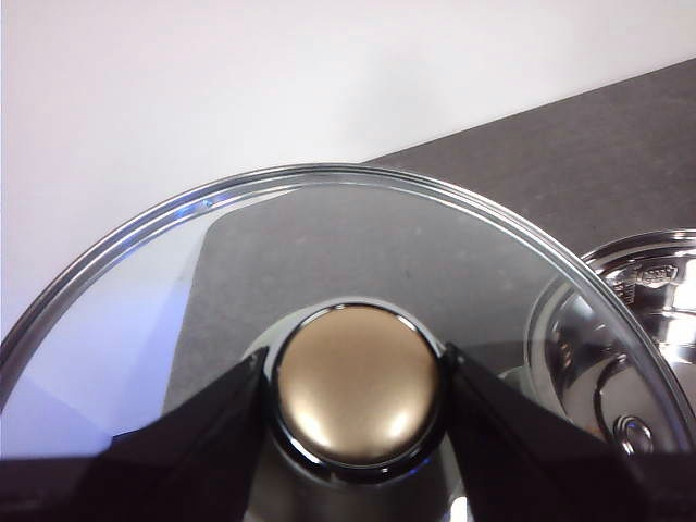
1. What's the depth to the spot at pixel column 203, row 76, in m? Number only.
0.721
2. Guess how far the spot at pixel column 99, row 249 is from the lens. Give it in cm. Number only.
17.4
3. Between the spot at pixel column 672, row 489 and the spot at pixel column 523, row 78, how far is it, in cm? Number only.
80.4
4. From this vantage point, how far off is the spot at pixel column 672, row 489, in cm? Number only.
5.3
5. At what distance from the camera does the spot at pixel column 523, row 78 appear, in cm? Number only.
76.3
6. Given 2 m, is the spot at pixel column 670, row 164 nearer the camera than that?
yes
